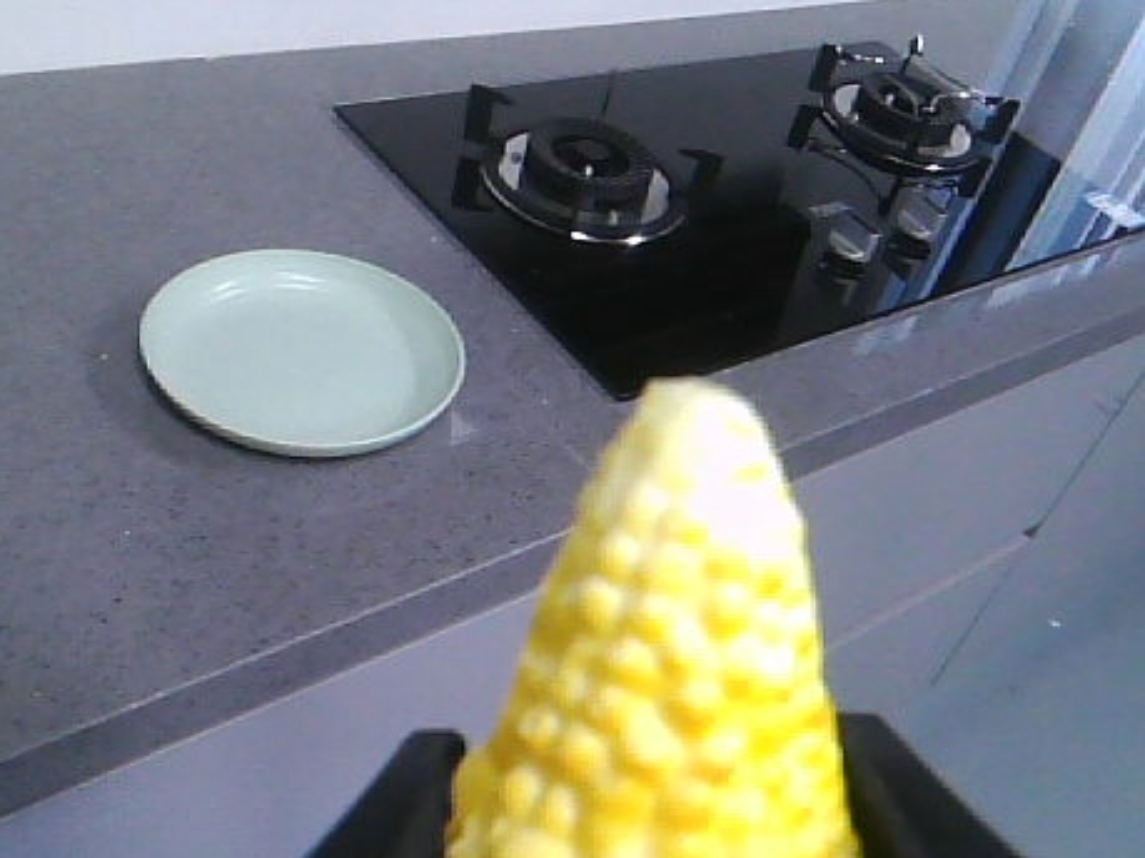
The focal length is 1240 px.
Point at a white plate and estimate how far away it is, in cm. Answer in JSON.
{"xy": [295, 350], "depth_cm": 80.8}
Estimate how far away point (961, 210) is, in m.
1.196
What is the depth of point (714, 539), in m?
0.097
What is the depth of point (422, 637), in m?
0.738
